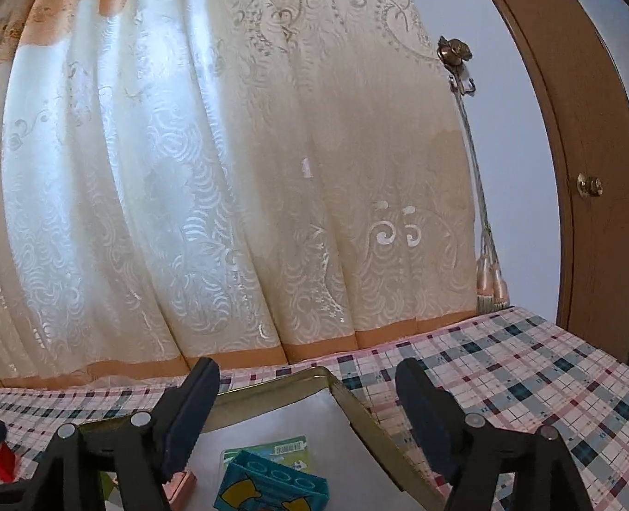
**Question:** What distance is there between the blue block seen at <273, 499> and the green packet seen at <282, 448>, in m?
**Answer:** 0.066 meters

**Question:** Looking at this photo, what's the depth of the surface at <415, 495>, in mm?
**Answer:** 130 millimeters

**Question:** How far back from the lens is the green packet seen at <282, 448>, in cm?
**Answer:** 18.3 centimeters

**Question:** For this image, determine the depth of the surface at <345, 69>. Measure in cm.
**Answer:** 29.9 centimeters

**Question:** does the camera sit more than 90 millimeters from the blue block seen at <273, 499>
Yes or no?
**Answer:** yes

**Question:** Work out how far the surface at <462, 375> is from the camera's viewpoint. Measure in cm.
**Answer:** 27.3 centimeters

